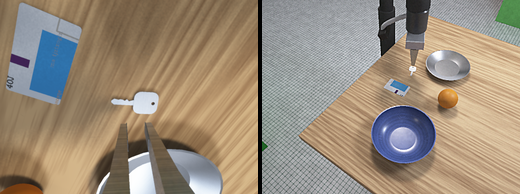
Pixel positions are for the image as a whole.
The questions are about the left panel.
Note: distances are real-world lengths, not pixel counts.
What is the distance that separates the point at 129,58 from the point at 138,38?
0.021m

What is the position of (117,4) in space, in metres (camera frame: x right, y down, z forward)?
(-0.010, -0.081, 0.160)

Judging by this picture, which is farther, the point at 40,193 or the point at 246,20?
the point at 40,193

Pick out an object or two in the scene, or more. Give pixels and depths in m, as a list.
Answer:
- key [141, 102]: 0.202 m
- plate [185, 163]: 0.242 m
- card [41, 54]: 0.173 m

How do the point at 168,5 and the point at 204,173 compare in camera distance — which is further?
the point at 204,173

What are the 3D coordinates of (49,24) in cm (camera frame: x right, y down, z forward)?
(-7.1, -6.5, 16.2)

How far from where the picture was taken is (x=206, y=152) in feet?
0.809

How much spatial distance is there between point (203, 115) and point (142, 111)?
0.076m

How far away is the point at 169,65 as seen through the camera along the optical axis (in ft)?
0.618

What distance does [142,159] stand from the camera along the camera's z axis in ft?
0.742

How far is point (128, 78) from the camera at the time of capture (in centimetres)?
19.1

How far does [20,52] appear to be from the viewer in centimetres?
17.0

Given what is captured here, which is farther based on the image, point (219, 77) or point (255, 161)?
point (255, 161)

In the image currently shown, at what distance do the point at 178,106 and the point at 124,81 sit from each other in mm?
70

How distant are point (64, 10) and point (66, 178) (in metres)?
0.208

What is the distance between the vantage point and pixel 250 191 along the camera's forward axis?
0.292 m

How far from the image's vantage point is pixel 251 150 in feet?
0.827

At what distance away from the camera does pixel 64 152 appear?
228 millimetres
